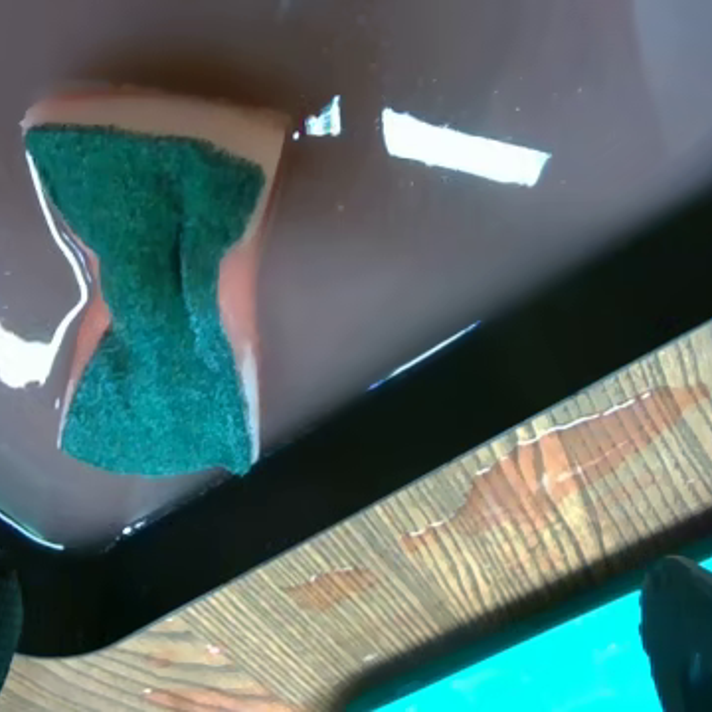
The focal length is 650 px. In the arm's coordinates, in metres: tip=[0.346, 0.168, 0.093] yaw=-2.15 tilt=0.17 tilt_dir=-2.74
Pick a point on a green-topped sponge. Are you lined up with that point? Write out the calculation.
Green-topped sponge: pixel (163, 297)
Going straight down, the gripper lands at: (280, 301)
Error right in the picture ≈ -0.026 m
Error up in the picture ≈ 0.019 m
Picture right, in the arm's axes = (cos(yaw), sin(yaw)) = (cos(-2.15), sin(-2.15)) = (-0.547, -0.837)
Picture up, in the arm's axes = (-sin(yaw), cos(yaw)) = (0.837, -0.547)
Move = error right × picture right + error up × picture up = -0.026 × (-0.547, -0.837) + 0.019 × (0.837, -0.547) = (0.030, 0.011) m
New position = tip + move = (0.346, 0.168) + (0.030, 0.011) = (0.376, 0.179) m
Length of the move = √(0.030² + 0.011²) = 0.032 m
Lined up (within 0.02 m)? 0.032 ≥ 0.02, so no
